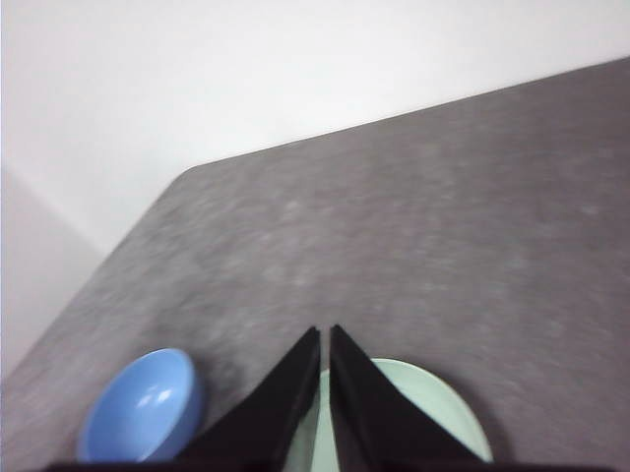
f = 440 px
Compute the up-down displacement of the plate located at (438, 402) from the gripper's pointing axis in the gripper's frame.
A. 17.5 centimeters down
B. 17.5 centimeters up
A
How far do I shift left or right to line up with the plate?
A. 8.9 centimeters left
B. 8.9 centimeters right
B
With 40 centimeters more along my pointing direction, would I still be short of the plate?
A. Yes
B. No
B
